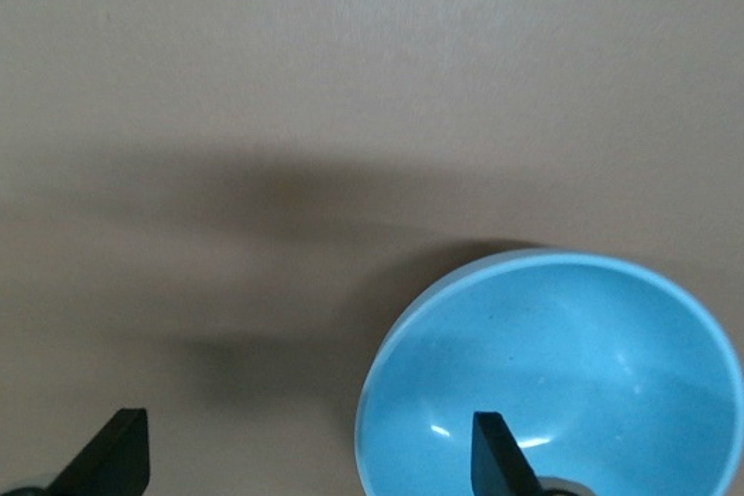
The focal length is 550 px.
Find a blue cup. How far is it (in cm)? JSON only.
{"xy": [612, 376], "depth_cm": 22.4}
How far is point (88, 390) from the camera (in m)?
0.246
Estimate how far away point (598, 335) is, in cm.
22.1
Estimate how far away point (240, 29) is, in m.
0.207
